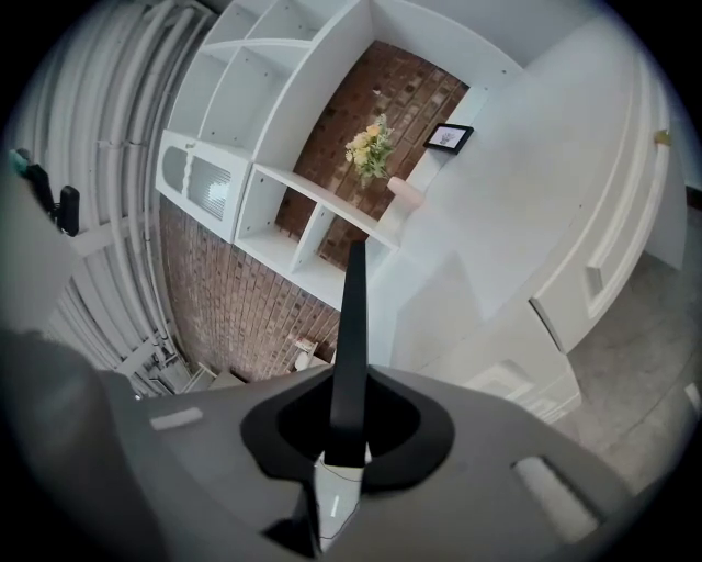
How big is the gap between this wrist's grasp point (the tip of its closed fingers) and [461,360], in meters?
0.102

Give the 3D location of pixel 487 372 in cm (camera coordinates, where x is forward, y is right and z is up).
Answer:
(12.6, 13.4, -8.9)

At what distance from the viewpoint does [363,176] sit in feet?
1.826

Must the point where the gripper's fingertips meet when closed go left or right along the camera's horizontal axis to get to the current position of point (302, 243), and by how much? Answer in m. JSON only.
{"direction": "left", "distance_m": 0.143}

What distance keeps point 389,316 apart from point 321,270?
44.7cm

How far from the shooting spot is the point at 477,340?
10.7cm

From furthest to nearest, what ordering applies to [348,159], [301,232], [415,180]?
[301,232]
[415,180]
[348,159]

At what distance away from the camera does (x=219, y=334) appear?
1387mm

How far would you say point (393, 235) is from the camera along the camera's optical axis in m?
0.540

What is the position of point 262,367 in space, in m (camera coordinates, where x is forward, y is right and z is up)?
(1.481, -0.921, -0.866)

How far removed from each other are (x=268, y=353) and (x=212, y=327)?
700 mm

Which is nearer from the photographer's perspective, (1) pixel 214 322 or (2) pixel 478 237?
(2) pixel 478 237

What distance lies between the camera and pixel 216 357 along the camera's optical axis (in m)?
1.697

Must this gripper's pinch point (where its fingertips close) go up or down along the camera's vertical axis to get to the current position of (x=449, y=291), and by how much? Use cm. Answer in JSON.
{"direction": "up", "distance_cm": 4.4}

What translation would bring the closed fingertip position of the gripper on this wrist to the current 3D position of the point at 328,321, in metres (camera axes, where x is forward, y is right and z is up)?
(0.909, -0.142, -0.185)

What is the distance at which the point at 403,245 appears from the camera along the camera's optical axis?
418mm

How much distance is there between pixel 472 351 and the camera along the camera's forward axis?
0.113 metres

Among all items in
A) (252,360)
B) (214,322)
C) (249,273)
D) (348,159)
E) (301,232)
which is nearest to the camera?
(348,159)

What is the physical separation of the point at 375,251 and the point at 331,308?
476mm

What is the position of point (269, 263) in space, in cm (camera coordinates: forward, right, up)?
(53.6, -28.7, 6.6)

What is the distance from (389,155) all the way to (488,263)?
2.161 ft

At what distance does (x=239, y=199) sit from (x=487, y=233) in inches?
24.29

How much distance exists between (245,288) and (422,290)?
3.800 ft

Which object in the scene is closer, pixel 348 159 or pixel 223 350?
pixel 348 159

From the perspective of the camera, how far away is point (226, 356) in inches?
62.53

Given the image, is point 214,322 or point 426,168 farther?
point 214,322

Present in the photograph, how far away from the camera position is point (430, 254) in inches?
9.92
